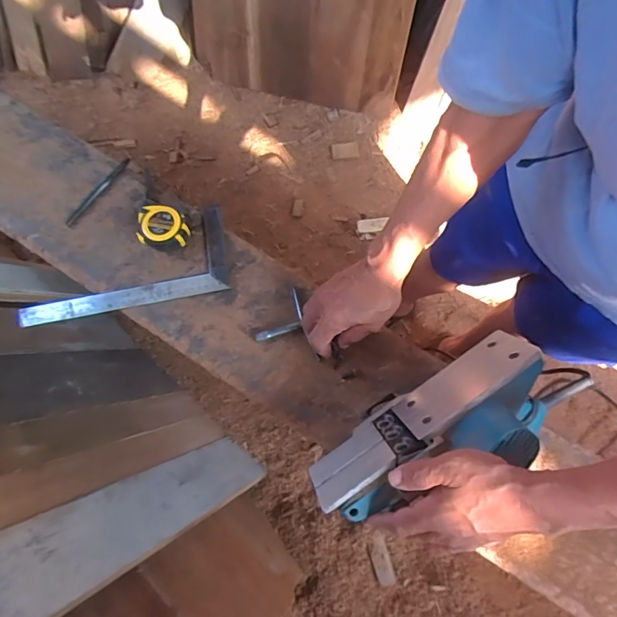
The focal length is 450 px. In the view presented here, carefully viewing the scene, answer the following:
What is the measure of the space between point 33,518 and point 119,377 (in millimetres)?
415

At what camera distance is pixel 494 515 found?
0.375 m

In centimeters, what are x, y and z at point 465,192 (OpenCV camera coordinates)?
(16.3, -11.9, 46.1)

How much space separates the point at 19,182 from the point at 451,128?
2.117 feet

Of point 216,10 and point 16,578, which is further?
point 216,10

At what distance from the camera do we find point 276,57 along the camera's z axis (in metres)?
1.366

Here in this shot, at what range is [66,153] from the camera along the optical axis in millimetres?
703

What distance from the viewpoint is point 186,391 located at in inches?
42.78

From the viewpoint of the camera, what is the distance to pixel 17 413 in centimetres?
71.1

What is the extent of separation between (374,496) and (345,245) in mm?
937

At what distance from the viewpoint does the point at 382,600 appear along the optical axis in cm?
85.9

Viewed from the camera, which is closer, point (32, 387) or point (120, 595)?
point (120, 595)

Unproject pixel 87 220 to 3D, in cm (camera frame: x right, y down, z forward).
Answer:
(-33.1, -13.2, 67.3)

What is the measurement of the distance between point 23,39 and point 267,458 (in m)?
1.497

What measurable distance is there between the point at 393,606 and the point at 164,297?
0.731m

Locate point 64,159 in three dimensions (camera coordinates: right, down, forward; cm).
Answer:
(-38.0, -23.2, 70.2)

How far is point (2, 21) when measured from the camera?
1416 mm

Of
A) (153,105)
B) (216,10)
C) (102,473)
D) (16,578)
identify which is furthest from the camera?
(153,105)

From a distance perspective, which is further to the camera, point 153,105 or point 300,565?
point 153,105

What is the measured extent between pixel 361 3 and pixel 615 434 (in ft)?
4.329

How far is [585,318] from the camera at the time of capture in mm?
585

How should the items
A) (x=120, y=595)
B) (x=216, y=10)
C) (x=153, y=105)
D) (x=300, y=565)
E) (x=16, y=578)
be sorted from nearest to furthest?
(x=16, y=578)
(x=120, y=595)
(x=300, y=565)
(x=216, y=10)
(x=153, y=105)

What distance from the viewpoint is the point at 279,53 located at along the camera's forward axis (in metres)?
1.352
